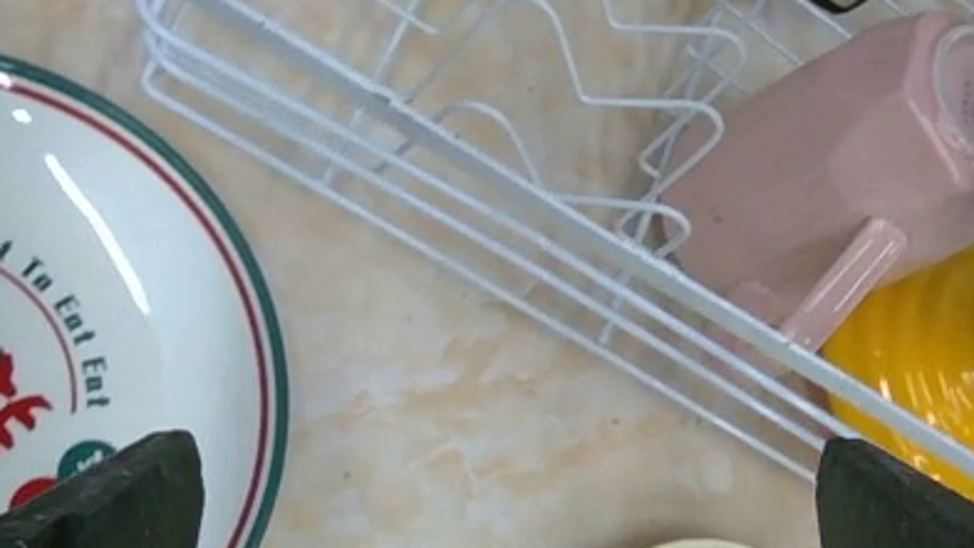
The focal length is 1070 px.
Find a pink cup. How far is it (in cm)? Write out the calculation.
Position in the image: (866, 172)
Edges: (796, 73), (920, 267)
Apparent span = √((920 - 796)² + (267 - 73)²) = 230 px
Physical span ≈ 7.3 cm
Distance = focal length × physical span / apparent span = 1070 × 7.3 / 230 = 34.0 cm
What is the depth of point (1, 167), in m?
0.314
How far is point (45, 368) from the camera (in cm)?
30.9
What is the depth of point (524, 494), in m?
0.374
